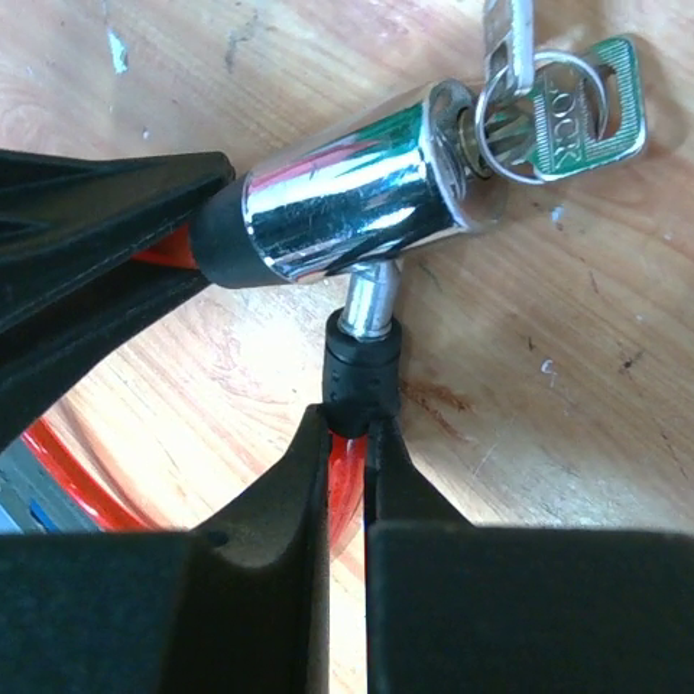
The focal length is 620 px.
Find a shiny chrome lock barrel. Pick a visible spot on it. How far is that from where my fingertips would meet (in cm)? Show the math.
Where the fingertips would meet: pixel (359, 425), depth ~ 14.9 cm
Shiny chrome lock barrel: pixel (370, 191), depth ~ 9.5 cm
Ahead = object depth - fingertip depth = 9.5 - 14.9 = -5.4 cm
Right of the fingertips ~ 0.4 cm
Down from the fingertips ~ -4.3 cm
Straight-line distance = sqrt(ahead**2 + right**2 + down**2) = sqrt((-5.4)**2 + 0.4**2 + (-4.3)**2) = 6.9 cm
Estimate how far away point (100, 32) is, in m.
0.15
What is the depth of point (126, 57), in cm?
15.3
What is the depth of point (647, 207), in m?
0.09
